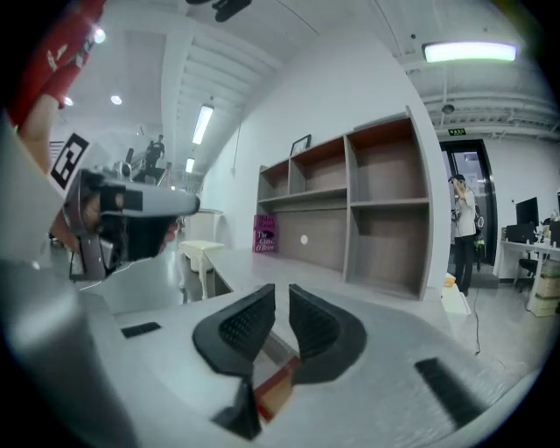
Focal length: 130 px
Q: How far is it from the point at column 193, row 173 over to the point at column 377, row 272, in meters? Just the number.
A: 5.08
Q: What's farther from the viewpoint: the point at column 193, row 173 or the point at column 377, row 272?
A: point at column 193, row 173
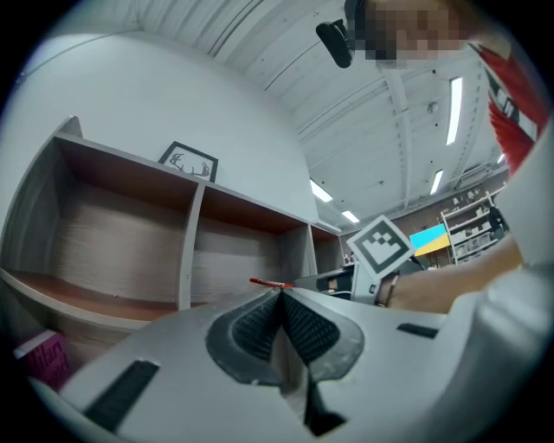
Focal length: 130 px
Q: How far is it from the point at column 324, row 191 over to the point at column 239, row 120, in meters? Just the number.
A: 1.97
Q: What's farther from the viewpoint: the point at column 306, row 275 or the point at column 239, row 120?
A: point at column 239, row 120
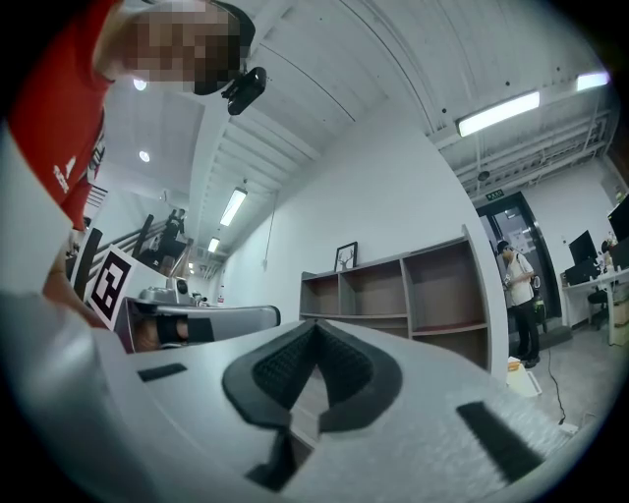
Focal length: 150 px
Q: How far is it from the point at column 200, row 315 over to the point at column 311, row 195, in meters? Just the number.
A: 1.51
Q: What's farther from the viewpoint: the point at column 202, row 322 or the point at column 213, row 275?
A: point at column 213, row 275
